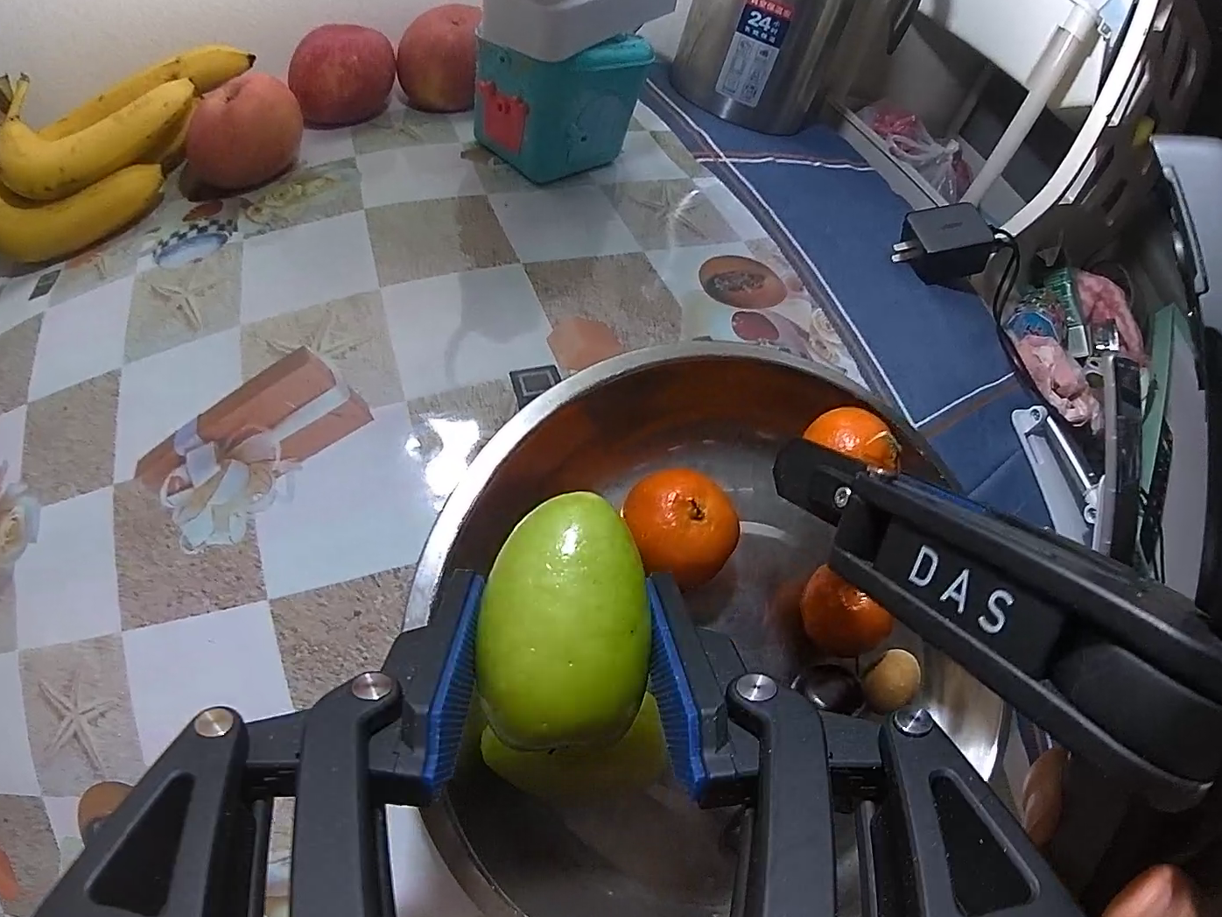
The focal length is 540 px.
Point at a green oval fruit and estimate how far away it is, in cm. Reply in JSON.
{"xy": [564, 611], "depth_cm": 9.3}
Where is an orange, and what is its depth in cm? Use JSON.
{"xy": [685, 528], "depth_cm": 16.1}
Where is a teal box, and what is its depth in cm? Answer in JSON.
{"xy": [554, 121], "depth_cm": 24.3}
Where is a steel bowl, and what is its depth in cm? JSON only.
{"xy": [622, 879], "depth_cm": 13.2}
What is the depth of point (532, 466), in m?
0.173
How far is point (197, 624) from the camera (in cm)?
15.1
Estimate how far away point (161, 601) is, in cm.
15.2
